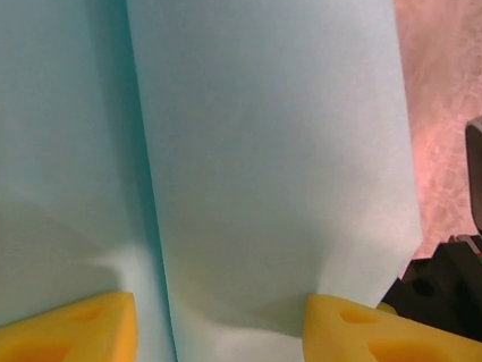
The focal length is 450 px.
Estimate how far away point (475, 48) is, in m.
0.287
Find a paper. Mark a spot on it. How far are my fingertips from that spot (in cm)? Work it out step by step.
Where the fingertips would meet: pixel (220, 314), depth ≈ 9.4 cm
Paper: pixel (258, 80), depth ≈ 7.8 cm
Forward = object depth − fingertip depth = 7.8 − 9.4 = -1.6 cm
Right of the fingertips ≈ 0.6 cm
Down from the fingertips ≈ -4.7 cm
Distance = √(forward² + right² + down²) = √((-1.6)² + 0.6² + (-4.7)²) = 5.0 cm
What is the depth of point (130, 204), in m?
0.091
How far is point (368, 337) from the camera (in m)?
0.070
